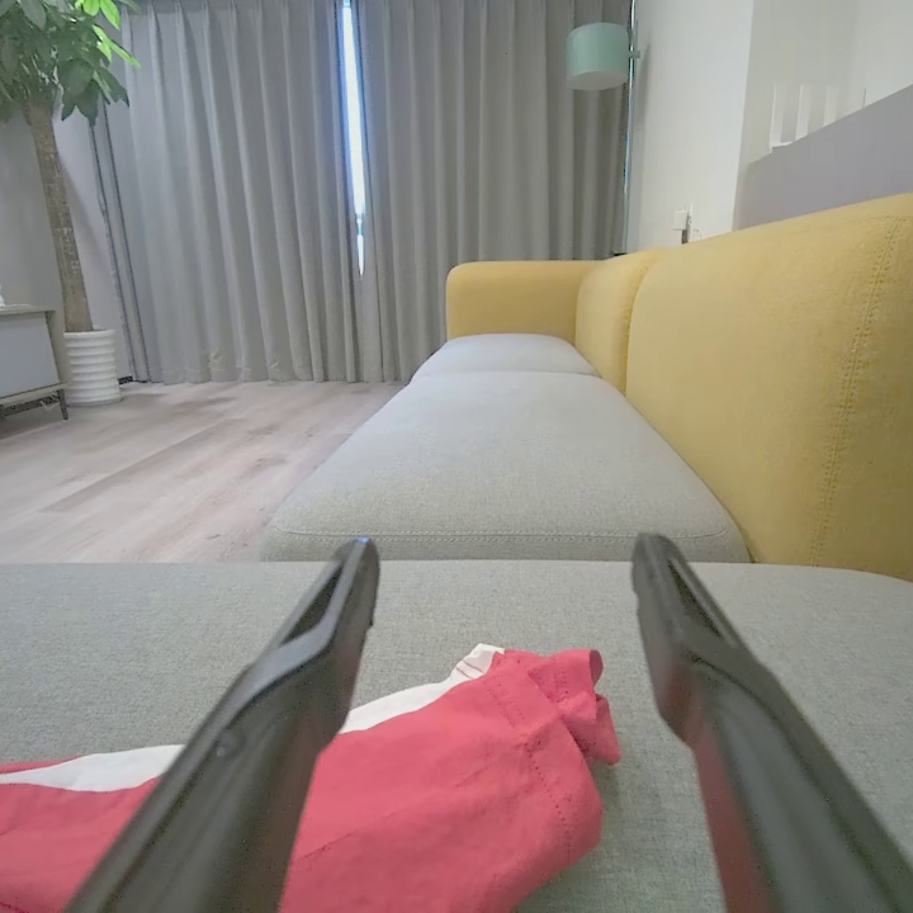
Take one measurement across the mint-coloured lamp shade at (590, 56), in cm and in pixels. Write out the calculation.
Actual size: about 29.6 cm
Opposite edges: (566, 56), (632, 56)
Apparent size = 632 - 566 = 66 px
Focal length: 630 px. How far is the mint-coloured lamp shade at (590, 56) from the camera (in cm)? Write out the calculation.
Depth = focal length * actual size / apparent size = 630 * 29.6 / 66 = 282.5 cm
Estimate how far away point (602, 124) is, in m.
3.32
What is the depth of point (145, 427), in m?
2.63
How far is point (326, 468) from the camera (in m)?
0.85
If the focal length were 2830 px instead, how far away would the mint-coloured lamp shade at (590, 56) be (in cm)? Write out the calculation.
Depth = focal length * actual size / apparent size = 2830 * 29.6 / 66 = 1269.2 cm
